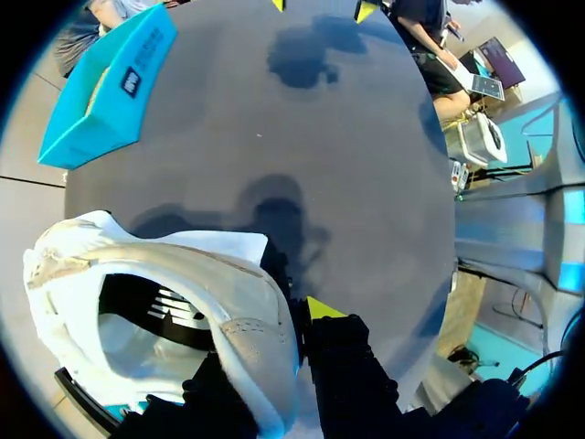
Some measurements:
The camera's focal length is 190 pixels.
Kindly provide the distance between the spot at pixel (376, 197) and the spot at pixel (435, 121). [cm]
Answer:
27.2 cm.
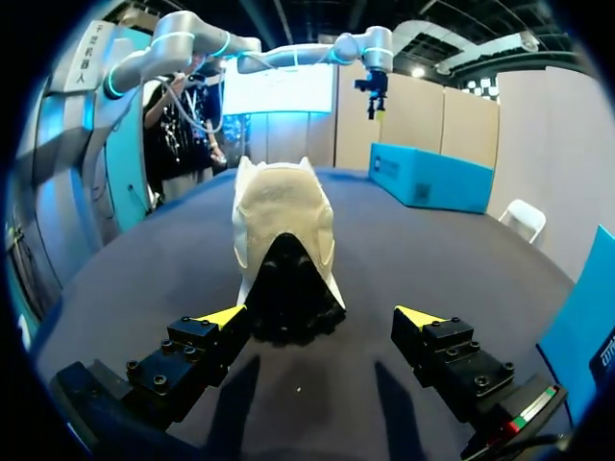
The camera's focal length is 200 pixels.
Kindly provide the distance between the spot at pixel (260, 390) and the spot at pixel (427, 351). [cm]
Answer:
10.5 cm.
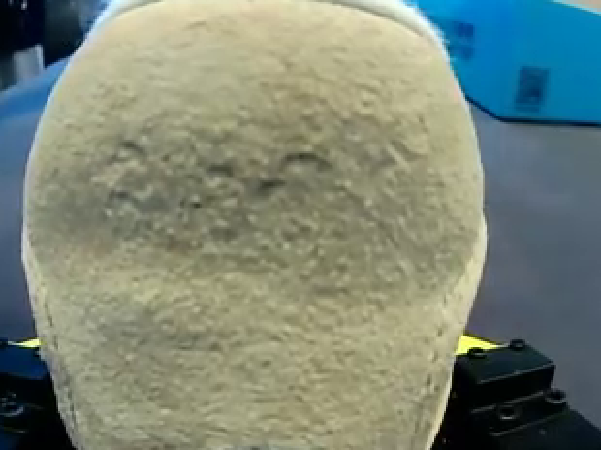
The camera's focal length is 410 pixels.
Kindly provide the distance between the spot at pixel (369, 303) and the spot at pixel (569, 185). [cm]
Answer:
30.1 cm.
